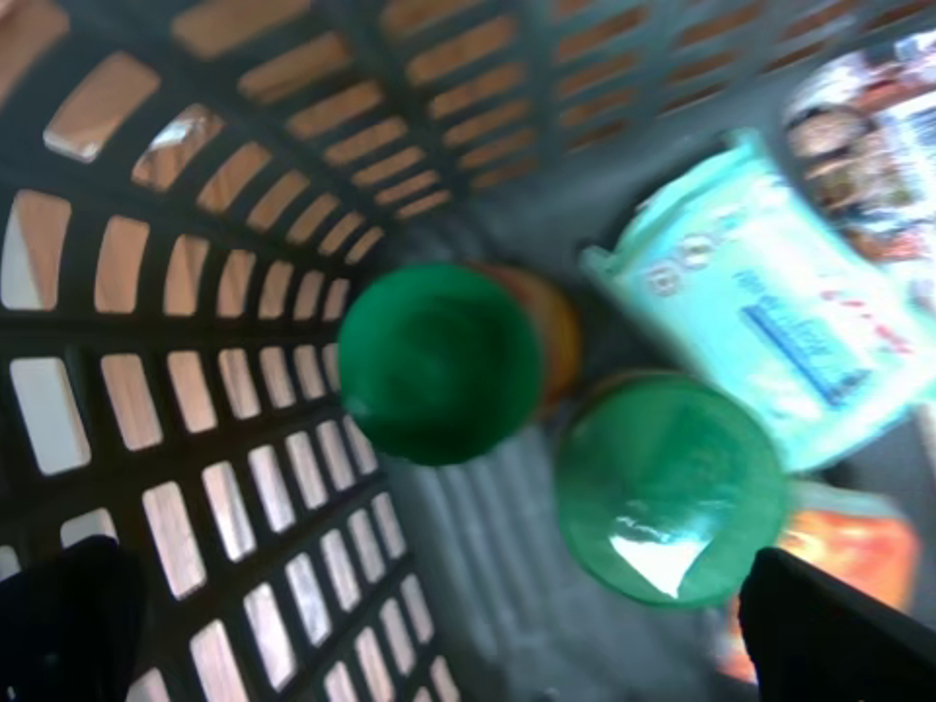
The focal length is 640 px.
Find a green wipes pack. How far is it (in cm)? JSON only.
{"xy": [782, 320], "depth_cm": 22.6}
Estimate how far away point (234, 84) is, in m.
0.137
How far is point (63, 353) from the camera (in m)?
0.134
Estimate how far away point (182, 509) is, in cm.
15.5
